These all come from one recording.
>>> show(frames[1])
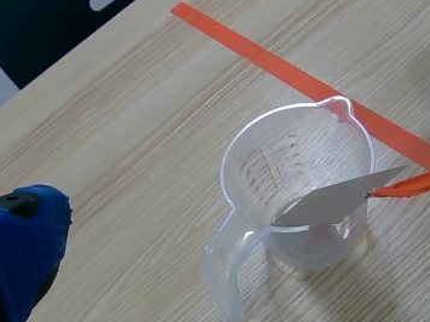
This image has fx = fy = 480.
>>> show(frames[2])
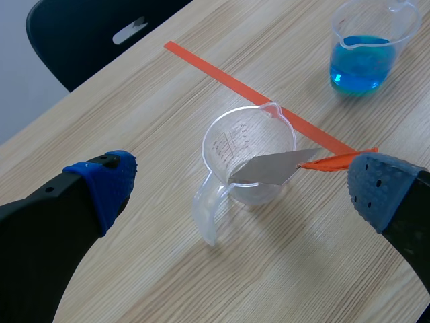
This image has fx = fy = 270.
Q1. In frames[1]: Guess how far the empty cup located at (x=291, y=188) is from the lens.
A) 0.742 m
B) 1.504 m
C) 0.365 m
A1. C

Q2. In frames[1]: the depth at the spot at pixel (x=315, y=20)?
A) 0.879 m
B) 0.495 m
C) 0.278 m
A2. B

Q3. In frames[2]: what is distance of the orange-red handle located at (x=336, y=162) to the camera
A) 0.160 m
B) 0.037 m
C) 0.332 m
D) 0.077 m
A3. A

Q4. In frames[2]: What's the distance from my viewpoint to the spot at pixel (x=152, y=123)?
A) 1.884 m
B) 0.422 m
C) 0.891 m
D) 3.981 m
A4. B

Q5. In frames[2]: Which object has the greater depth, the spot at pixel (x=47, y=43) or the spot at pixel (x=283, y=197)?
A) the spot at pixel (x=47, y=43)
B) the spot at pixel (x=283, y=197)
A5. A

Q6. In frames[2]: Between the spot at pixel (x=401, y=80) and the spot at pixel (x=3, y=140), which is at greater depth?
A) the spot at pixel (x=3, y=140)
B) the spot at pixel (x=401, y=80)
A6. A

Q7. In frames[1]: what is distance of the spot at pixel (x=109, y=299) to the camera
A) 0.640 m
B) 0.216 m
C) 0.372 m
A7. C

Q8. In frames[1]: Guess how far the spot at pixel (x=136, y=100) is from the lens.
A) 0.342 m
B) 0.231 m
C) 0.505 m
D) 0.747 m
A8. C

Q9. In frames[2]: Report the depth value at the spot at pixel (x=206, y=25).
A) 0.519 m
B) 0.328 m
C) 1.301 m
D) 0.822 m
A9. A

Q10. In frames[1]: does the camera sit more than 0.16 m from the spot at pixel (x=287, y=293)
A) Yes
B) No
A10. A

